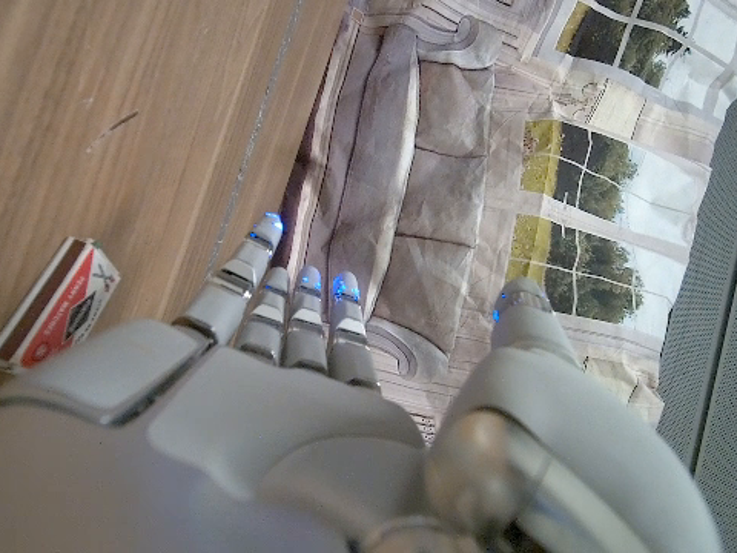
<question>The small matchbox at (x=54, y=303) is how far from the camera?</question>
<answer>Roughly 13.4 centimeters.</answer>
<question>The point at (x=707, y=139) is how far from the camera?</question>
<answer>Roughly 78.6 centimeters.</answer>
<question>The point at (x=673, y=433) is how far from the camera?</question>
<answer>Roughly 122.9 centimeters.</answer>
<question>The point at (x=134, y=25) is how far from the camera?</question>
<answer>Roughly 14.9 centimeters.</answer>
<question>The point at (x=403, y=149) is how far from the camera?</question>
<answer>Roughly 68.8 centimeters.</answer>
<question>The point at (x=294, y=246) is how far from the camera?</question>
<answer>Roughly 59.8 centimeters.</answer>
